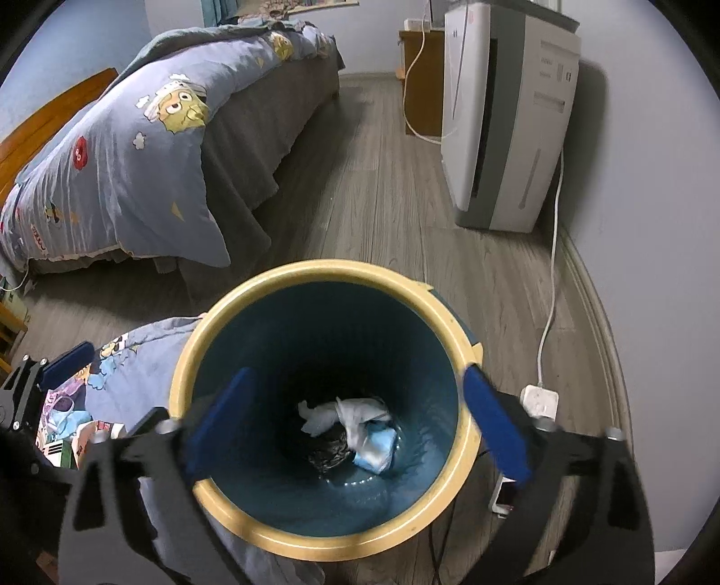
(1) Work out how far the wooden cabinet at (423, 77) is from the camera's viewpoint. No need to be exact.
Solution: I'd say 83cm.
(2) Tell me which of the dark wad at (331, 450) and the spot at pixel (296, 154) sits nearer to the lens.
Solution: The dark wad at (331, 450) is nearer.
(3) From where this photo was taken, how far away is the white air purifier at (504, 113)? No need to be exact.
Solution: About 41cm.
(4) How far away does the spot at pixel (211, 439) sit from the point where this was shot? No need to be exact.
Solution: Estimated at 7cm.
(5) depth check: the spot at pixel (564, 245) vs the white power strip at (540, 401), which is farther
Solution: The spot at pixel (564, 245), it's more distant.
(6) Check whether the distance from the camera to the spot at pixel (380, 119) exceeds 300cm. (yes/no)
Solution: no
